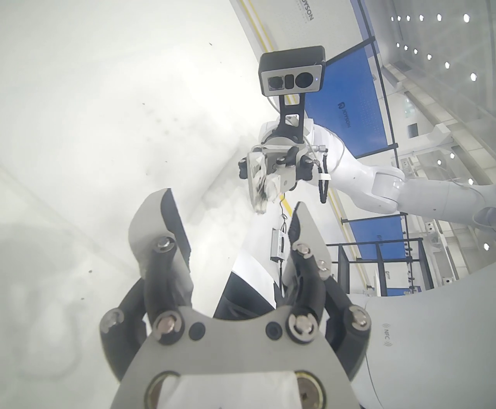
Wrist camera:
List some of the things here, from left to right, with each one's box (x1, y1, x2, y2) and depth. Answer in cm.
- blue partition panel: [306, 48, 388, 156], 247.6 cm
- black metal frame: [326, 235, 434, 296], 184.7 cm
- blue partition panel: [350, 217, 405, 259], 355.2 cm

